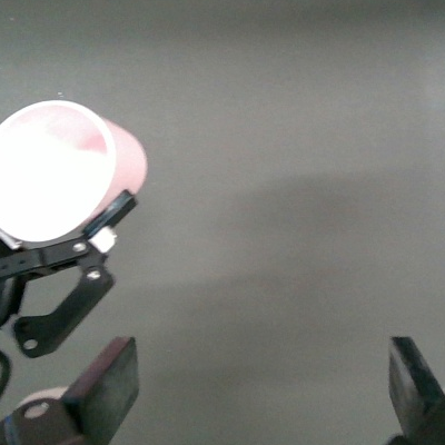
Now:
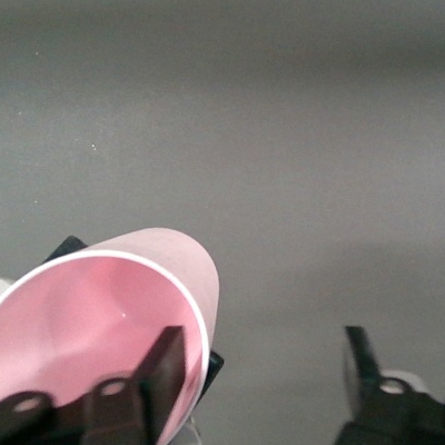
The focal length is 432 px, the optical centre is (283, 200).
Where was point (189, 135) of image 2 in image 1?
[135, 83]
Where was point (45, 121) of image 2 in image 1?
[19, 74]
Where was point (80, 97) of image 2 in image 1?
[47, 53]
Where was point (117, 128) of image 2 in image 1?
[77, 78]
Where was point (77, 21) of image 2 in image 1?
out of view
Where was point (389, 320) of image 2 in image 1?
[298, 231]
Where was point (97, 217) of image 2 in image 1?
hidden
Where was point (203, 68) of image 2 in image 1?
[145, 29]
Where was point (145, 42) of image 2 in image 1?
[98, 8]
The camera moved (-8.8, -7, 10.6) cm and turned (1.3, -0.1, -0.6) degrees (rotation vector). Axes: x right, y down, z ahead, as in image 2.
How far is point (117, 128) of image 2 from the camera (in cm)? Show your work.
Match in image 1: (77, 78)
Lens distortion: small
Corrected for the turn = (77, 78) rotated by (-1.3, 0.1, 0.6) degrees = (80, 86)
Disparity in y = 86 - 128 = -42 px
Pixels from centre = 86 - 200 = -114 px
Depth = (focal length × move down - pixels from centre × move ahead) / disparity = (432 × (-7) - (-114) × 10.6) / (-42) = (-3024 - (-1208.4)) / (-42) = -1815.6 / (-42) = 43.2 cm
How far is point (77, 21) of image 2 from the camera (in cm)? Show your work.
Match in image 1: out of view, so can't triangulate
Estimated depth ≈ 42.6 cm
